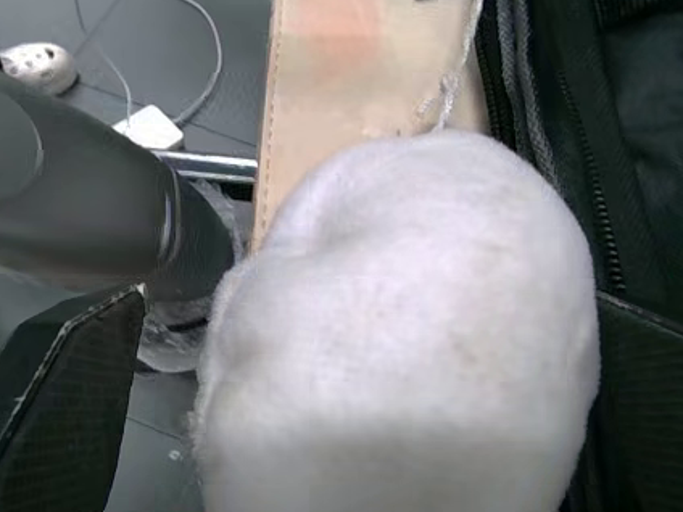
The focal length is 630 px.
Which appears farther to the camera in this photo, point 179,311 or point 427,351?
point 179,311

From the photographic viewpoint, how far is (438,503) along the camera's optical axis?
0.073m

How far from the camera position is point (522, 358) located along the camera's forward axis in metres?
0.077

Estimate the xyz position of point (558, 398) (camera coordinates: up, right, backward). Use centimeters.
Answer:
(-1.7, 2.7, -7.9)

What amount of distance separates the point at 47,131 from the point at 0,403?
249 mm

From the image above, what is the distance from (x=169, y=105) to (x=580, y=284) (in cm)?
92.3

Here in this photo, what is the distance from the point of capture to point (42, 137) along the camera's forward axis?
0.915 ft

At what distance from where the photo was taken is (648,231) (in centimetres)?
10.4

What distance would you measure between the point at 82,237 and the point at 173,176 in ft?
0.320

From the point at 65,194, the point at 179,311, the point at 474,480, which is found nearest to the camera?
the point at 474,480

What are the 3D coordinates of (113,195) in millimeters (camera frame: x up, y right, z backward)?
(32, -121, -327)

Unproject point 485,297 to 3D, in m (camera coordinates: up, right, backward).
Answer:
(-0.005, 0.017, -0.078)

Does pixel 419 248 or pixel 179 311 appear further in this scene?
pixel 179 311

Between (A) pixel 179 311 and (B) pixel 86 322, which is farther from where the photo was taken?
(A) pixel 179 311

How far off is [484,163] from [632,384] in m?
0.036

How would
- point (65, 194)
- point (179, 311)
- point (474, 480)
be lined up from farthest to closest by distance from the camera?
1. point (179, 311)
2. point (65, 194)
3. point (474, 480)

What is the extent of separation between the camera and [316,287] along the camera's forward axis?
8.2 centimetres

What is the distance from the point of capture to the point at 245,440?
0.078 meters

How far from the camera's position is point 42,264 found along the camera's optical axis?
304mm

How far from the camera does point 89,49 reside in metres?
0.955

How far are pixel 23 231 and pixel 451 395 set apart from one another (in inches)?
10.21

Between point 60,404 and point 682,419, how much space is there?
0.073 m

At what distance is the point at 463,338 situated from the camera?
7.5 centimetres
